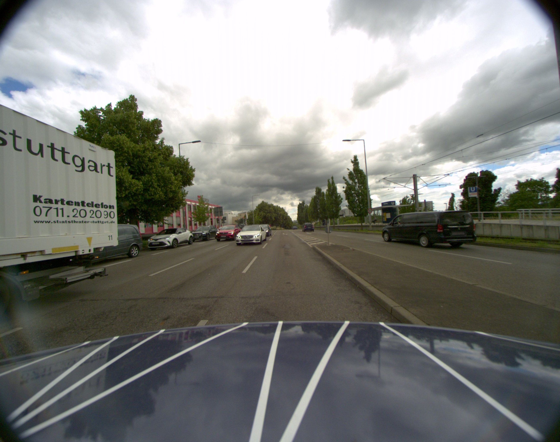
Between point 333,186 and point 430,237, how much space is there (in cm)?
2831

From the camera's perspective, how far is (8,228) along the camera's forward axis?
3.31 meters

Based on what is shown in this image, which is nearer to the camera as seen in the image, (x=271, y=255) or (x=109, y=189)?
(x=109, y=189)

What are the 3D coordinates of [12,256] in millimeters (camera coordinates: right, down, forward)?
(-4566, 558, 3345)

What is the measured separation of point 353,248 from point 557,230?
41.7 feet

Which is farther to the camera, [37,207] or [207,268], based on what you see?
[207,268]

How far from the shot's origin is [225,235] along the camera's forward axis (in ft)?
61.5

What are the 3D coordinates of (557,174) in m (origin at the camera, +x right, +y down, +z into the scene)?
(41.45, -7.34, 29.52)

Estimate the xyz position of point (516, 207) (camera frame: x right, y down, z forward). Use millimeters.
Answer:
(32627, -2211, 27306)

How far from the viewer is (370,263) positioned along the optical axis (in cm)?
676

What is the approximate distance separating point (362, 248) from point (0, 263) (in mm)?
12376

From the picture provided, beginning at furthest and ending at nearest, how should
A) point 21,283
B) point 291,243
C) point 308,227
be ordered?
1. point 308,227
2. point 291,243
3. point 21,283

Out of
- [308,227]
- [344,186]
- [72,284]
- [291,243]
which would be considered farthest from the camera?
[308,227]

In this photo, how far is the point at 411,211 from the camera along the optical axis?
4421 cm

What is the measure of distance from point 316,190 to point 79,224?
4639 centimetres

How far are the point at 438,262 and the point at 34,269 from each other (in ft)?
36.4

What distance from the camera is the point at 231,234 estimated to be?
19.0 m

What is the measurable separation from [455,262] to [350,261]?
383 centimetres

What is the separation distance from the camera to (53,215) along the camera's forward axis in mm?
3971

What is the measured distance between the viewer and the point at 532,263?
6.50 m

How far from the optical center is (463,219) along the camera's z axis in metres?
8.21

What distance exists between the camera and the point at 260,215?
247ft

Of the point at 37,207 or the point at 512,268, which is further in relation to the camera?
the point at 512,268
